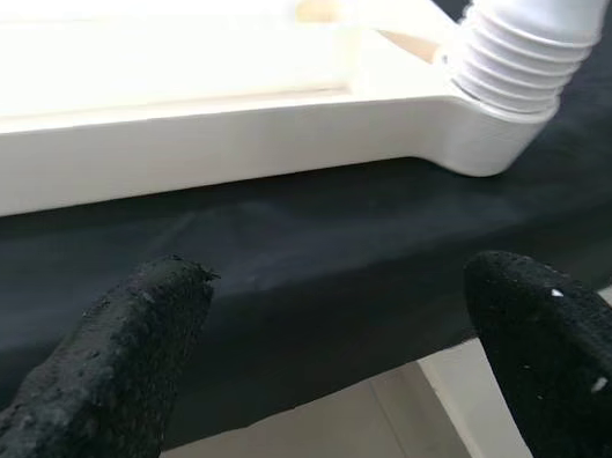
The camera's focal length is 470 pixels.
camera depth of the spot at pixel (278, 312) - 176mm
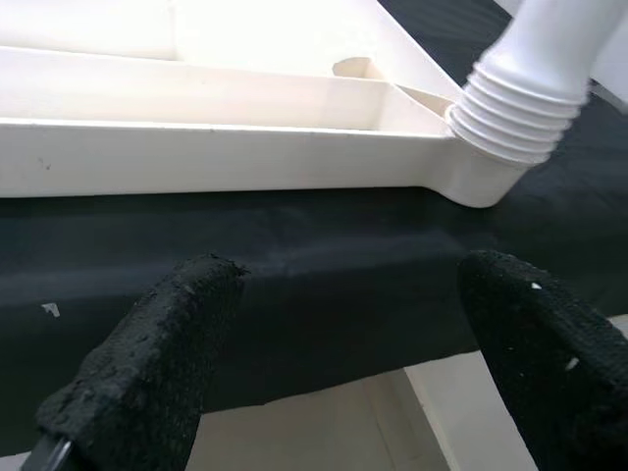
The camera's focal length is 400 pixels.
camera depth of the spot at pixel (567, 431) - 63mm
